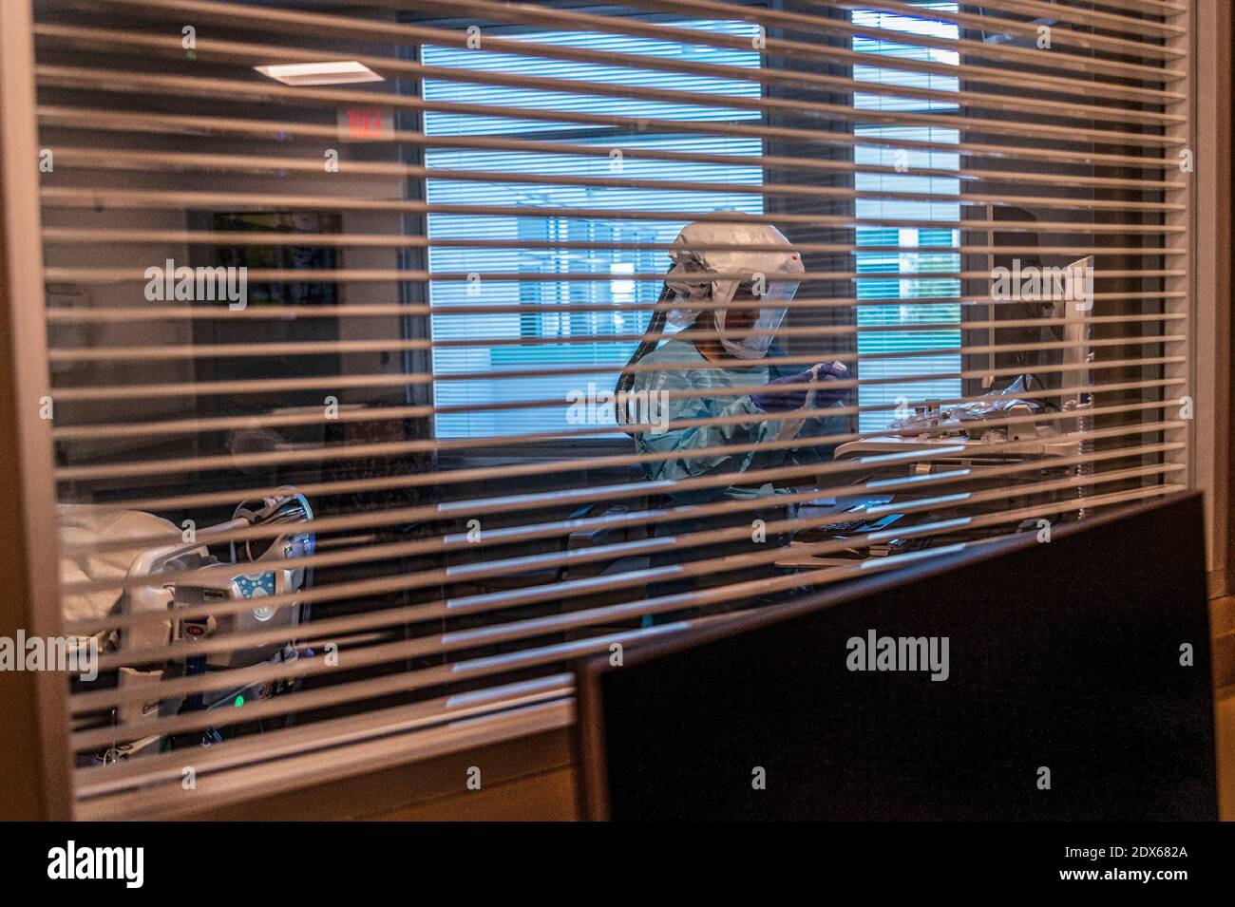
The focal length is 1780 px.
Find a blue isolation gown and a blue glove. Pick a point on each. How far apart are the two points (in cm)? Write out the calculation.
Blue isolation gown: at (720, 461), depth ≈ 414.2 cm
Blue glove: at (803, 394), depth ≈ 425.2 cm
Offset in the image plane ≈ 25.9 cm
Depth offset = 425.2 - 414.2 = 11.0 cm
Straight-line distance = sqrt(offset in the image plane^2 + depth offset^2) = sqrt(25.9^2 + 11.0^2) = 28.1 cm
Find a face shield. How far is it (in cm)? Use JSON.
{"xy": [733, 281], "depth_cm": 411.3}
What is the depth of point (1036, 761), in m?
3.516
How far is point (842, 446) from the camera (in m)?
4.324
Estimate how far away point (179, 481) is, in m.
3.459
